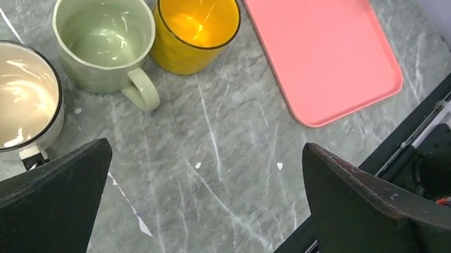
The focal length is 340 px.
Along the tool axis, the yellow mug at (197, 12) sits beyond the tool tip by 266 mm.
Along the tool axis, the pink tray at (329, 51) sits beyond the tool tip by 306 mm.
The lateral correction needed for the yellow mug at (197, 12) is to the left.
